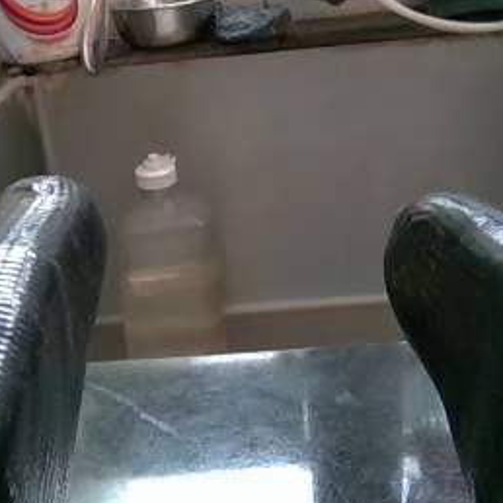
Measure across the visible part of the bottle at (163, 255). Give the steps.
Real size ≈ 6.5 cm
Edge pixels: (125, 259), (215, 251)
Apparent size = √((215 − 125)² + (259 − 251)²) = 90 px
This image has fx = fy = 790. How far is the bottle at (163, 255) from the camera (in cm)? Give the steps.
Distance from the camera = focal length × real size ÷ apparent size = 790 × 6.5 ÷ 90 = 57.1 cm
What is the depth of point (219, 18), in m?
0.58
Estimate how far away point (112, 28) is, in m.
0.59
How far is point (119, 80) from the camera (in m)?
0.58
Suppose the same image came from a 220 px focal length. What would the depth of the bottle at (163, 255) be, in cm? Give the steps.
Distance from the camera = focal length × real size ÷ apparent size = 220 × 6.5 ÷ 90 = 15.9 cm
